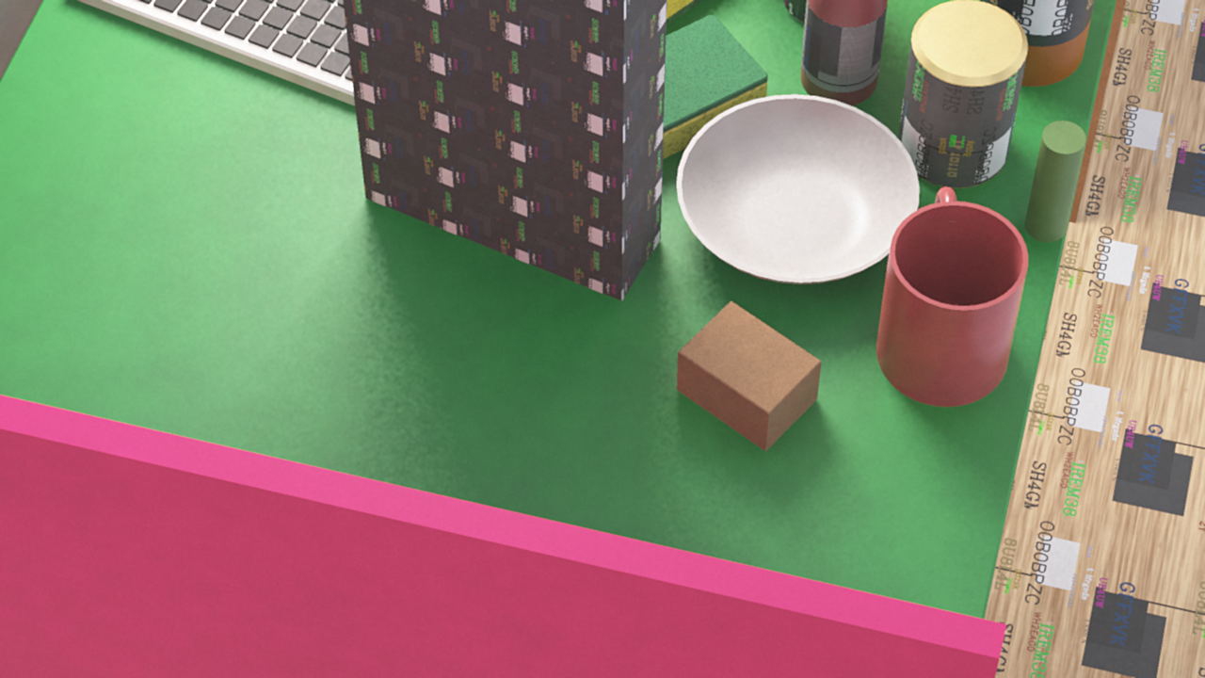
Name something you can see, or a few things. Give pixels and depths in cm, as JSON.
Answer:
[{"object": "bowl", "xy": [796, 188], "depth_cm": 178.4}, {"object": "box", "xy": [747, 375], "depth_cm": 164.8}]

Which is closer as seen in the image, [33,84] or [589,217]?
[589,217]

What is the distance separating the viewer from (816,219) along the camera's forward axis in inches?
69.61

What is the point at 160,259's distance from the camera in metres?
1.754

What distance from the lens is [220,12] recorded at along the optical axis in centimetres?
186.0

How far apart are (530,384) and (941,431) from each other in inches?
10.18

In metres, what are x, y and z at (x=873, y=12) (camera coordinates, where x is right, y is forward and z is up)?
(0.177, 1.763, 0.213)

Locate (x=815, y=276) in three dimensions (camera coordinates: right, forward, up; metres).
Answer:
(0.137, 1.728, 0.040)

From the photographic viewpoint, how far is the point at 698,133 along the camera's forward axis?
1.771 metres

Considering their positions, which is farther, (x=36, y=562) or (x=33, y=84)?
(x=33, y=84)

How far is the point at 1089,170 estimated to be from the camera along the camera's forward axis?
106.11 inches

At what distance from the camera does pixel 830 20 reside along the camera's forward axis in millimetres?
1766

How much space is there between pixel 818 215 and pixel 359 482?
493 mm

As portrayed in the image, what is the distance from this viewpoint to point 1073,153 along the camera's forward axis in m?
1.690

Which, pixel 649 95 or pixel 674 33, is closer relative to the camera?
pixel 649 95

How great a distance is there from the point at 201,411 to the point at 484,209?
22.1 centimetres

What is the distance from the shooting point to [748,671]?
4.598 ft

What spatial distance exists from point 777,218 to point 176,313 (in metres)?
0.395
